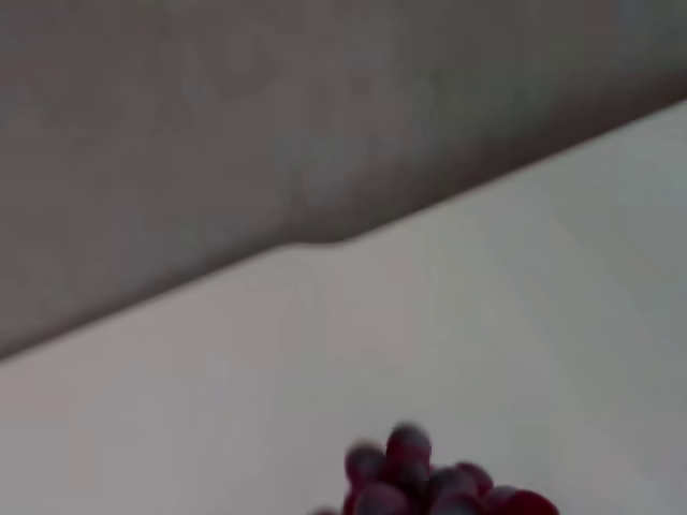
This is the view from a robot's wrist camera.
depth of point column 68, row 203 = 16.9 inches
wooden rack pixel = no wooden rack visible
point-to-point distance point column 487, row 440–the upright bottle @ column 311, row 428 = not in this picture
